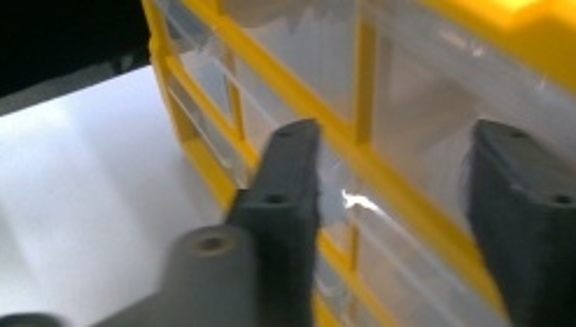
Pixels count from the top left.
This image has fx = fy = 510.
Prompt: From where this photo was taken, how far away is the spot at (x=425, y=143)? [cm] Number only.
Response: 17.1

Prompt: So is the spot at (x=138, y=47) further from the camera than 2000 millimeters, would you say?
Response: no

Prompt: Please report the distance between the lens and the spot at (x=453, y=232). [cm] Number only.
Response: 17.2

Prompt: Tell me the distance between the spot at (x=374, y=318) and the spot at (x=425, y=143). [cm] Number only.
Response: 12.6

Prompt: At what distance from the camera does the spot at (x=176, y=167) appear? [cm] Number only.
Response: 49.6

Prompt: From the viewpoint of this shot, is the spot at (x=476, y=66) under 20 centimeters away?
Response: yes

